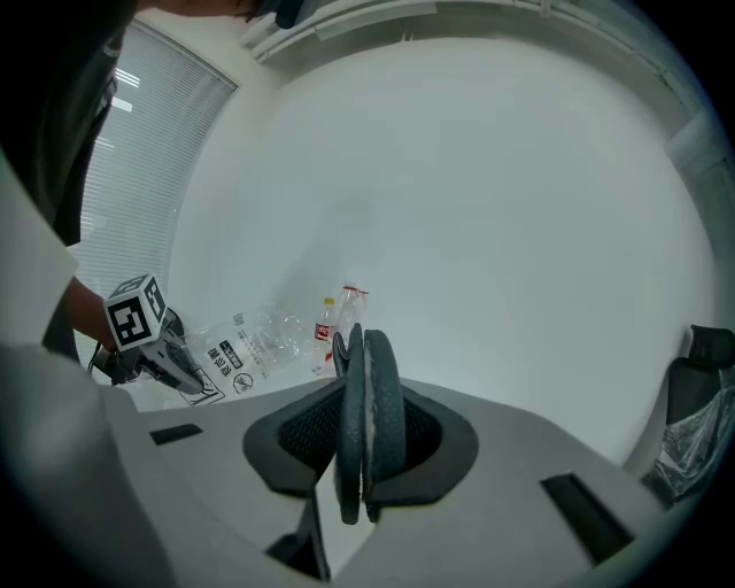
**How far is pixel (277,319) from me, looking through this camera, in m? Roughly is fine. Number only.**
0.61

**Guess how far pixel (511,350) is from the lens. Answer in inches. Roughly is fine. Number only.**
14

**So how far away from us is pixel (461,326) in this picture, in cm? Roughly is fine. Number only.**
41

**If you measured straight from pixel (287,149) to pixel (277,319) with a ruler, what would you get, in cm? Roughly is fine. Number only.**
78

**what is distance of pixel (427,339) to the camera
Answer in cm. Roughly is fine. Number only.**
43

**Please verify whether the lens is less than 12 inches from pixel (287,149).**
no

